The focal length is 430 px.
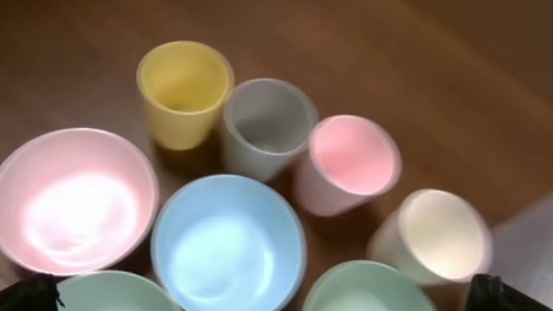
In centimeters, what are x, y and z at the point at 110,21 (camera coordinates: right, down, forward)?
(-18.5, -14.9, 46.1)

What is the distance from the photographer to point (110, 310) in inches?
12.78

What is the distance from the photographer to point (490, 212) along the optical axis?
477 mm

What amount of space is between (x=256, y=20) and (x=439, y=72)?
0.826ft

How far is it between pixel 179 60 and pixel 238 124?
85mm

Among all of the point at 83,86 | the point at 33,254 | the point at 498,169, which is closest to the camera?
the point at 33,254

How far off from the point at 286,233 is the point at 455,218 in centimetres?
14.6

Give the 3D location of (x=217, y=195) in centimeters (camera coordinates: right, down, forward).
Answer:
(-5.2, 3.5, 37.7)

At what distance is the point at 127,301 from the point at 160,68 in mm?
192

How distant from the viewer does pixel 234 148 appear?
370 mm

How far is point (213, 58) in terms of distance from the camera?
0.368m

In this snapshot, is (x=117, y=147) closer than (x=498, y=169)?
Yes

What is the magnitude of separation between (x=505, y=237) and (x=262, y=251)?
0.857ft

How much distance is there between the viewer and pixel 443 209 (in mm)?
368

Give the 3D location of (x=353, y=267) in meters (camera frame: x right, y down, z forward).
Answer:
(0.064, 0.093, 0.358)

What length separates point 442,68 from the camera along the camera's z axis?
1.874ft

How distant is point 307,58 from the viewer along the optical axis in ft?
1.688

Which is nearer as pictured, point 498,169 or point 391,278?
point 391,278

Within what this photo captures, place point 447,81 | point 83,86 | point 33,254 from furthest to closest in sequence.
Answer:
point 447,81 → point 83,86 → point 33,254

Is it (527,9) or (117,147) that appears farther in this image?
(527,9)

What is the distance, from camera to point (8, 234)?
0.315m

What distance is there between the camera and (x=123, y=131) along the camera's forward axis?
404 mm

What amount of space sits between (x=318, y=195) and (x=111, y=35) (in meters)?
0.283
